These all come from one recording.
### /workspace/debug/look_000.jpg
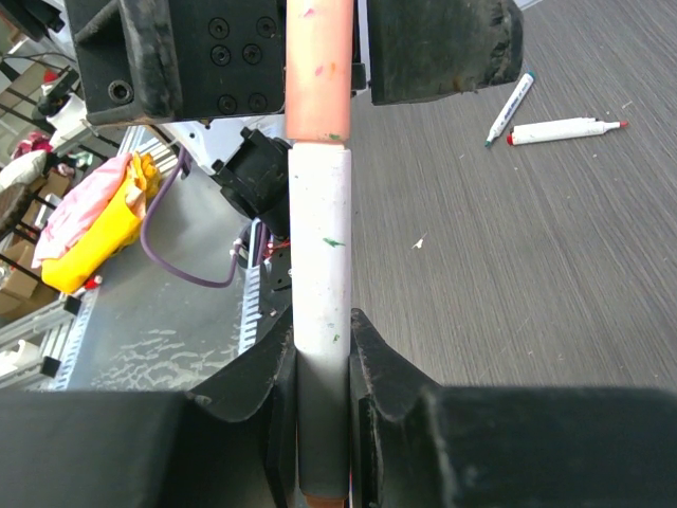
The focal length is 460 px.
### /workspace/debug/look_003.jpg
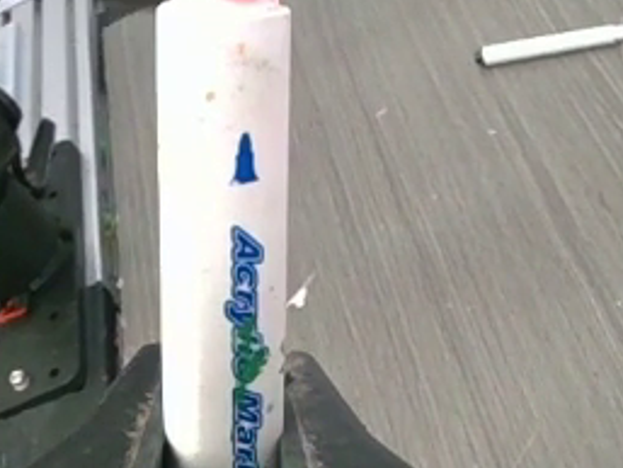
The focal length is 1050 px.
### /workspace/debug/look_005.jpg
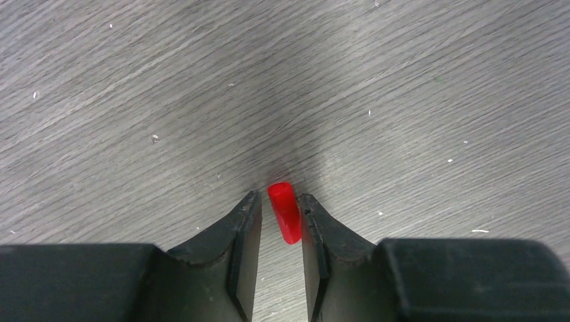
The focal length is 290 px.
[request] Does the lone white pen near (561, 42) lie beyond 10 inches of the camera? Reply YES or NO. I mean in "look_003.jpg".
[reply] YES
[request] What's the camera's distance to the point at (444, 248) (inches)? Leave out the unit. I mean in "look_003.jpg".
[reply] 19.6
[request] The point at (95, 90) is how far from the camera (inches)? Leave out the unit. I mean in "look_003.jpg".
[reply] 28.0
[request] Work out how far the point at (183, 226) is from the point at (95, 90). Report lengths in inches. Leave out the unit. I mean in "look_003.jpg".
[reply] 24.9
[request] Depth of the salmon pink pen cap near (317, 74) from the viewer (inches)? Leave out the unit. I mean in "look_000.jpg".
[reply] 3.4
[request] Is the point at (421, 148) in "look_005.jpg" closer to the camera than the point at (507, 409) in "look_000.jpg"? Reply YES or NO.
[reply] NO
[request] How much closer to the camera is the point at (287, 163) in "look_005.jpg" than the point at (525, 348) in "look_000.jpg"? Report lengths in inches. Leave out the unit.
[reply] 9.2
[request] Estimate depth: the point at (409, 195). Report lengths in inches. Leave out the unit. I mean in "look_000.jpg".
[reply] 21.3
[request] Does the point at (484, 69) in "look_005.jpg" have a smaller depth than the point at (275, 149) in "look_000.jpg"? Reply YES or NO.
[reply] YES
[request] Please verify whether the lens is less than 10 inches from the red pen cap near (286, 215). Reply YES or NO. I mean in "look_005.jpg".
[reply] YES
